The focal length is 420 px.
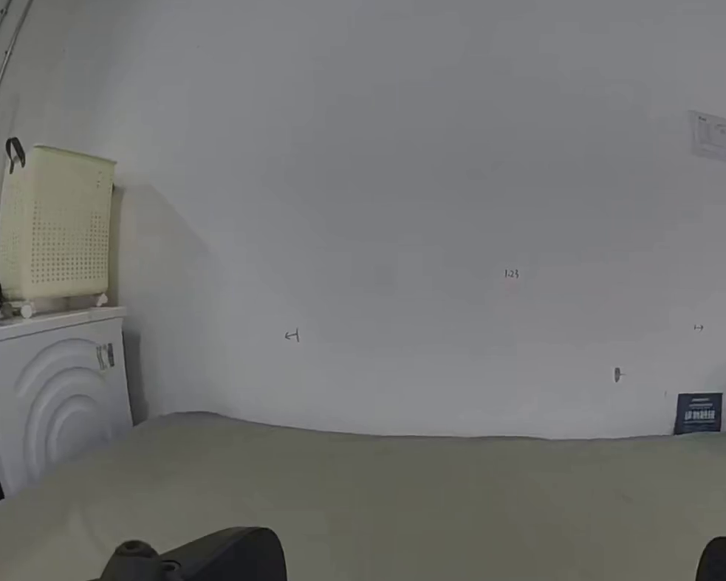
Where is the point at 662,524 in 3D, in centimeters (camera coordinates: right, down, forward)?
(50.4, 41.3, 51.8)

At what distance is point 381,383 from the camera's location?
1208 millimetres

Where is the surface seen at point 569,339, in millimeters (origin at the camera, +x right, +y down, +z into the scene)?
(579, 132, 1079)

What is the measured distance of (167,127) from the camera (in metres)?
1.401

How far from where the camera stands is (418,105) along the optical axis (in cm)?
118.3

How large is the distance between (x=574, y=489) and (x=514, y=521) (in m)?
0.194

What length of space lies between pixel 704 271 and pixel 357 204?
3.538ft

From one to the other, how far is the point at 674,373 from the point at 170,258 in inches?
66.31

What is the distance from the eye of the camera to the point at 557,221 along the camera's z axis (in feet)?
3.569

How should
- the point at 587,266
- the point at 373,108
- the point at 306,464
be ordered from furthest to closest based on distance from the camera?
the point at 373,108, the point at 587,266, the point at 306,464

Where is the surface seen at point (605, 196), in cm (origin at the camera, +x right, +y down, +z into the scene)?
(67.6, -29.7, 105.3)

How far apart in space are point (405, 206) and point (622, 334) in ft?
2.413

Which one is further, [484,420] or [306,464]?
[484,420]

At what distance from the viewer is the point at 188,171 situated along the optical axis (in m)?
1.372

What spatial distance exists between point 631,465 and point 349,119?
123.7 centimetres

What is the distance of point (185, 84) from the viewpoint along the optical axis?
1.386 meters

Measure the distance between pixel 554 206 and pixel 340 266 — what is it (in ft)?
2.095

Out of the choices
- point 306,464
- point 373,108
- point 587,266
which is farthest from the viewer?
point 373,108

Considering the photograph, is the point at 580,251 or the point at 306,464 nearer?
the point at 306,464

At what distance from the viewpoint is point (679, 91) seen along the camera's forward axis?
3.229ft

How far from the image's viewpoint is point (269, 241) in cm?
129.3

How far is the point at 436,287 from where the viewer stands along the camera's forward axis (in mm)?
1171
